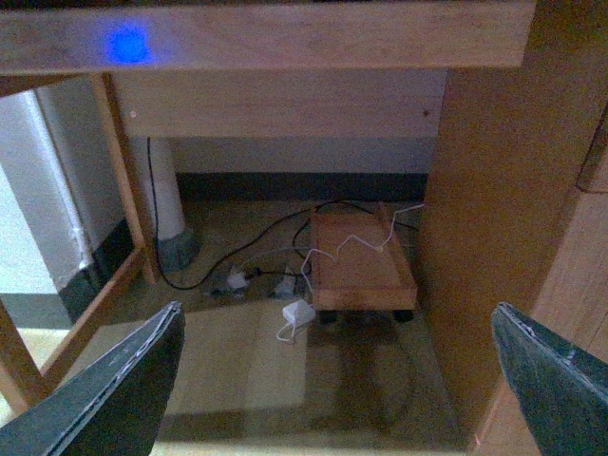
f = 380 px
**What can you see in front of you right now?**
I see the space beneath a wooden desk-like piece of furniture, with cables, plugs or adapters and a low brown wheeled platform on the floor.

**Depth estimate for the point at 381,376, please. [mm]**
802 millimeters

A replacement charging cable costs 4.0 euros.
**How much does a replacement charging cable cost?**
4.0 euros

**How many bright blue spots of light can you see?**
One

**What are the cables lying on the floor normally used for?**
They are normally used to carry power or signals to electrical devices.

